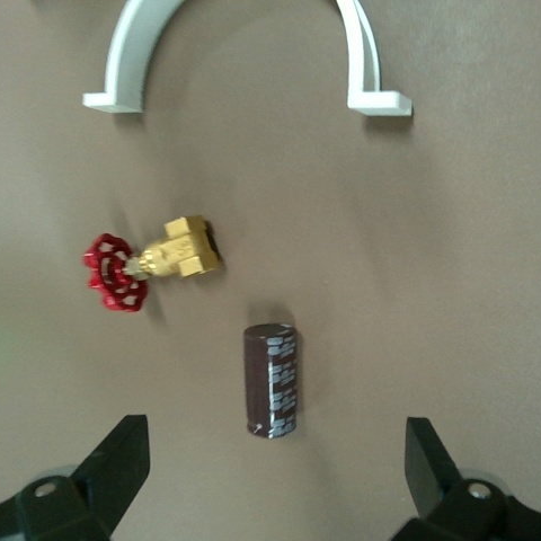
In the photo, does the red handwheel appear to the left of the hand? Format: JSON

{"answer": true}

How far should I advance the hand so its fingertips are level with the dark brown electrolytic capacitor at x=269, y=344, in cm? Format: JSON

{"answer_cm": 7.9}

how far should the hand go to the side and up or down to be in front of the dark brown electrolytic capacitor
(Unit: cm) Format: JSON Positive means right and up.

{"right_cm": -0.9, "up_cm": 1.7}

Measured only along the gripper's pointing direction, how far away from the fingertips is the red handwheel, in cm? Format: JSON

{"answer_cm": 11.5}

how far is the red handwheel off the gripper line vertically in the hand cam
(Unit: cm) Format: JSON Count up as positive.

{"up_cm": 4.1}

